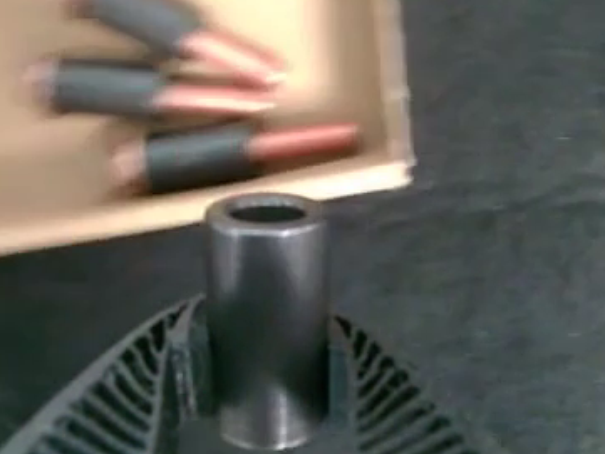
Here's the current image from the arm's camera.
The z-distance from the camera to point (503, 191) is 22.9 cm.
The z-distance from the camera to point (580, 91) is 22.2 cm.
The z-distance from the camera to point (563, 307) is 23.1 cm.
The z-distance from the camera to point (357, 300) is 24.0 cm.
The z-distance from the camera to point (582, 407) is 23.4 cm.
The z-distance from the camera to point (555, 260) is 23.0 cm.
